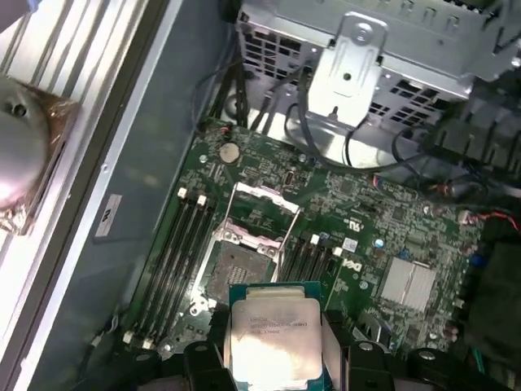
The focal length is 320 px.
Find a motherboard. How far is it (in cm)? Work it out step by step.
Pixel: (257, 212)
Edges: (160, 225), (452, 332)
Span in pixels = sqrt((452 - 160)^2 + (332 - 225)^2) = 311 px
Real span ≈ 30.7 cm
Depth = focal length * real span / span in pixels = 320 * 30.7 / 311 = 31.6 cm
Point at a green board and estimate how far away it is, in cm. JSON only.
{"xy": [383, 224], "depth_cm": 32.3}
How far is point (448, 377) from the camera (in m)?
0.095
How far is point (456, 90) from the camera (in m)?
0.251
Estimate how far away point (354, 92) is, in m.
0.249
